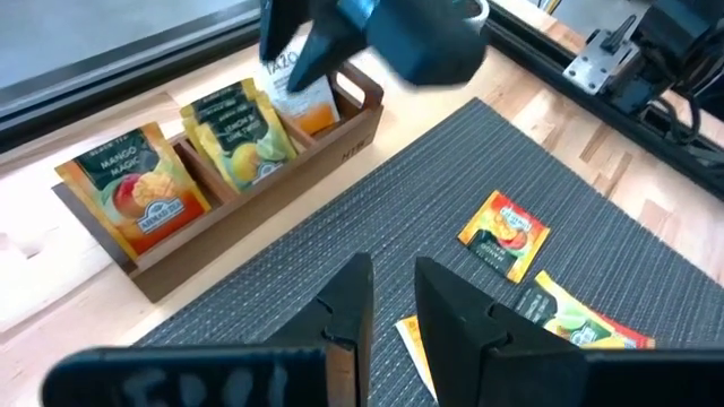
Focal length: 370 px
[INFO] estimated depth of the spot at pixel <300, 112>: 13.2 inches
[INFO] the spot at pixel <618, 239> depth (from camera): 14.8 inches
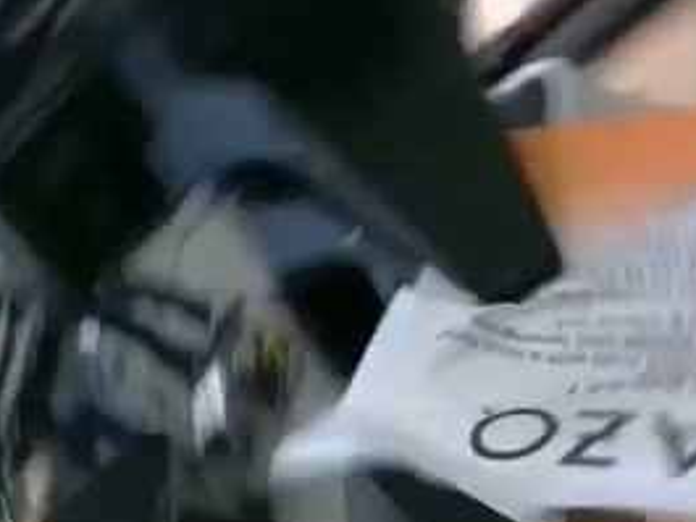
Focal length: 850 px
[INFO] estimated depth of the spot at pixel <450, 14>: 6.3 inches
[INFO] the spot at pixel <665, 337> depth (from camera): 4.8 inches
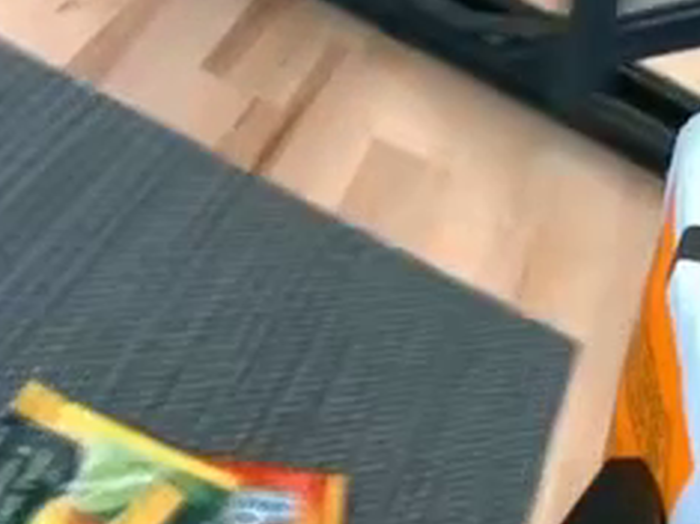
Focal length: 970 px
[INFO] estimated depth of the spot at pixel <385, 16>: 21.7 inches
[INFO] the spot at pixel <469, 180> depth (from camera): 19.8 inches
